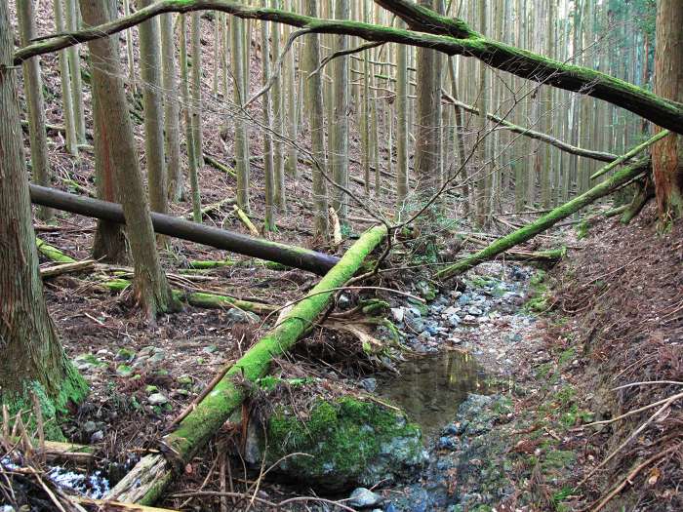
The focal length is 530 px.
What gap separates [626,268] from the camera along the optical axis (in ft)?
19.7

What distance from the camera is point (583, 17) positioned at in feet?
80.8

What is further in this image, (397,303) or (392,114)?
(392,114)

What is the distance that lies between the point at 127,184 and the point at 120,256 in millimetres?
1910

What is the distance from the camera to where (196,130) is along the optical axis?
13.9m

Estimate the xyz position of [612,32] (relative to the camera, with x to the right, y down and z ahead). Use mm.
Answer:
(3426, -2827, 6648)

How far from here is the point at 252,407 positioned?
3955 mm

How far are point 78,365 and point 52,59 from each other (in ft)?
47.3

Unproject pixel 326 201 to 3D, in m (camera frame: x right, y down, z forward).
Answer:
(-0.28, -1.03, 9.87)

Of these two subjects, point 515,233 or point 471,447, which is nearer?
point 471,447

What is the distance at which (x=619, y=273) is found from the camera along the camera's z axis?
612 centimetres

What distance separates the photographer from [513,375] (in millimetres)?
5699

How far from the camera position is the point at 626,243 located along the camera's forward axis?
23.1 ft

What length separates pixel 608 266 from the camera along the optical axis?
261 inches

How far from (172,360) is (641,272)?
4.83 meters

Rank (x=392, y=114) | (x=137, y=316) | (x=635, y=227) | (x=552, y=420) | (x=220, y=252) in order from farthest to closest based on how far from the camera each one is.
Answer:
(x=392, y=114) → (x=220, y=252) → (x=635, y=227) → (x=137, y=316) → (x=552, y=420)

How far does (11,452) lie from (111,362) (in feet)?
7.68

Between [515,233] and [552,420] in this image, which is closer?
[552,420]

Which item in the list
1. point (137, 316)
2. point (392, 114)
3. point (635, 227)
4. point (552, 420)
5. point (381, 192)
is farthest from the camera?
point (392, 114)

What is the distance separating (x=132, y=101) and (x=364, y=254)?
1225cm

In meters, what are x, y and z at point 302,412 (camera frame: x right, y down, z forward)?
(-0.31, 1.24, 4.18)

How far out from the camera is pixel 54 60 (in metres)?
15.6

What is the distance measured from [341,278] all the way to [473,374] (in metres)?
1.85
